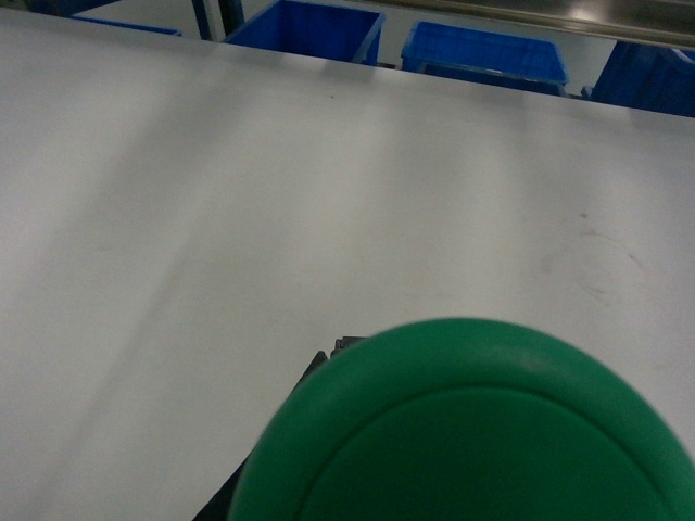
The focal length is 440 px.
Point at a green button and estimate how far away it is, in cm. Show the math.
Position in the image: (467, 433)
Edge pixels: (272, 419), (662, 419)
Size in the image = 662 - 272 = 390 px
Physical size ~ 6.0 cm
Depth = focal length * physical size / size in the image = 440 * 6.0 / 390 = 6.8 cm
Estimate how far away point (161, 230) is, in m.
0.317
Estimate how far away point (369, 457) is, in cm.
6.2
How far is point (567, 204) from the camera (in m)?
0.357
